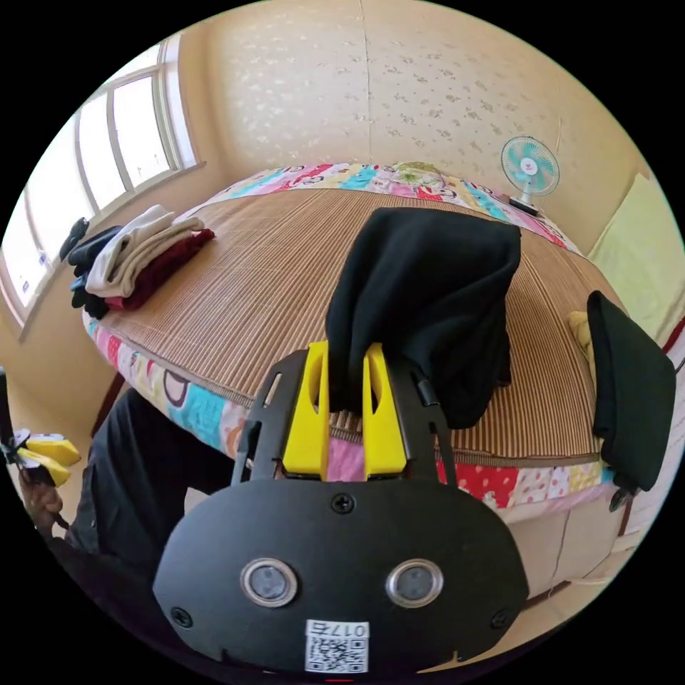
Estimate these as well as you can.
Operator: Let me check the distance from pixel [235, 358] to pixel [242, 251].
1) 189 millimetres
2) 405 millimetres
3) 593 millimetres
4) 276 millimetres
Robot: 4) 276 millimetres
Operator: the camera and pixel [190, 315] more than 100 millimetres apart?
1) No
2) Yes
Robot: 2) Yes
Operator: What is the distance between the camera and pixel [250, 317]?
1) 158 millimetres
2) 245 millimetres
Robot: 2) 245 millimetres
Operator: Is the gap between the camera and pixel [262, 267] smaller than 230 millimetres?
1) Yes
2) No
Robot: 2) No
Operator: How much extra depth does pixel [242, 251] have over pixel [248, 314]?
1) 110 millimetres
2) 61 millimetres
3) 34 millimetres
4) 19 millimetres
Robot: 1) 110 millimetres
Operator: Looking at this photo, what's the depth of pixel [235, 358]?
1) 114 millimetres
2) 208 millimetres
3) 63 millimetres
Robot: 2) 208 millimetres
